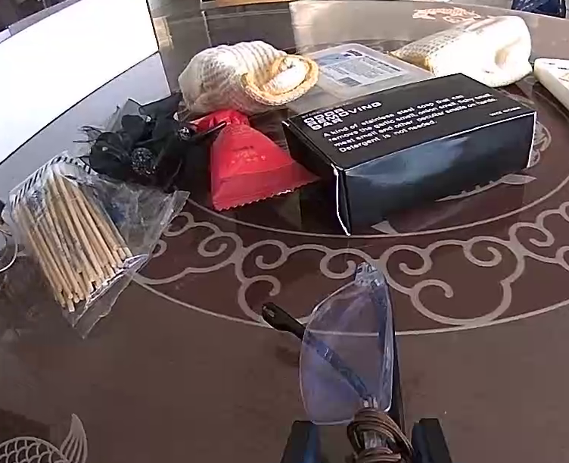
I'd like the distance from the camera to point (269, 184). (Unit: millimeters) 183
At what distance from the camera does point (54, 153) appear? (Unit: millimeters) 339
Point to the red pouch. (244, 159)
